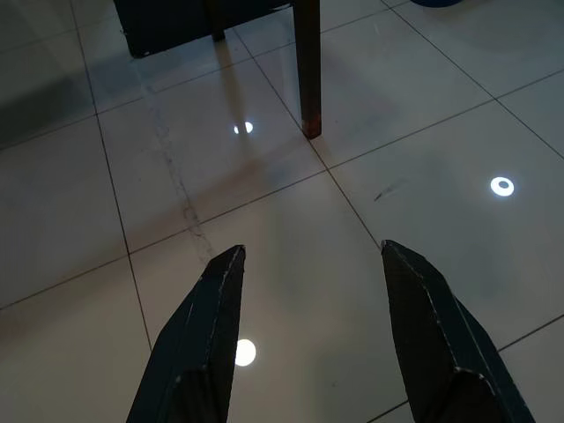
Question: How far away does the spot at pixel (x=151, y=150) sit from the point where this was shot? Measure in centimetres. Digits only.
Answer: 105.2

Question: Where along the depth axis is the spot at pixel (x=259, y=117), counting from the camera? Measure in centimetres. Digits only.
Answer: 107.4

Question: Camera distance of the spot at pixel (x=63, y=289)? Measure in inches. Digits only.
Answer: 34.4

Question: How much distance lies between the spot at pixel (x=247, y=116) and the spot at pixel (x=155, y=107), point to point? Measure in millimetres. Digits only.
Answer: 306

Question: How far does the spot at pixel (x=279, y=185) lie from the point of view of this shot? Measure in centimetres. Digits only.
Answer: 95.4

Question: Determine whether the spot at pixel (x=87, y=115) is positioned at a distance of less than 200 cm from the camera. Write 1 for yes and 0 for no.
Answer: 1

